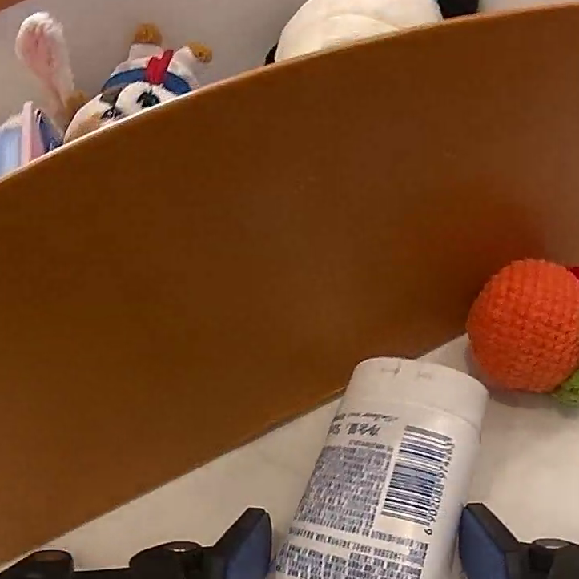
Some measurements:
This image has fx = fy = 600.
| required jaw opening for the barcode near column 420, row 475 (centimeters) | 1.2 |
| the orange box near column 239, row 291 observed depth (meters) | 0.135 |
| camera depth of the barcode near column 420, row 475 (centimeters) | 13.7 |
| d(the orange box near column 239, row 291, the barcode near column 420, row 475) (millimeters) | 60 |
